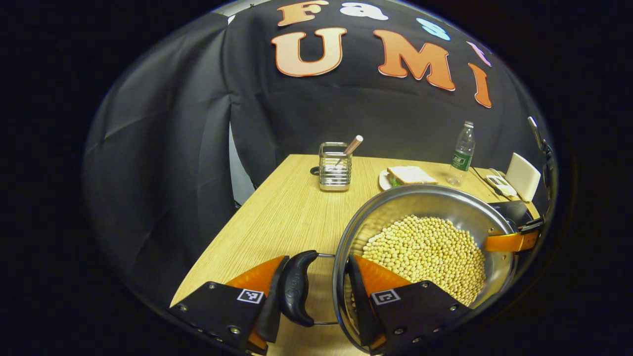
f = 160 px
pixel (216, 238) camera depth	208 millimeters
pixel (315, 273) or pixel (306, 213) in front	Pixel (315, 273)
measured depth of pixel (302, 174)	436 millimeters
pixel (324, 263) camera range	185 millimeters
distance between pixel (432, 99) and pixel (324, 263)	726 millimeters
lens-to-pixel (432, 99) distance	432 millimeters
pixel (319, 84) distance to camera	506 millimeters
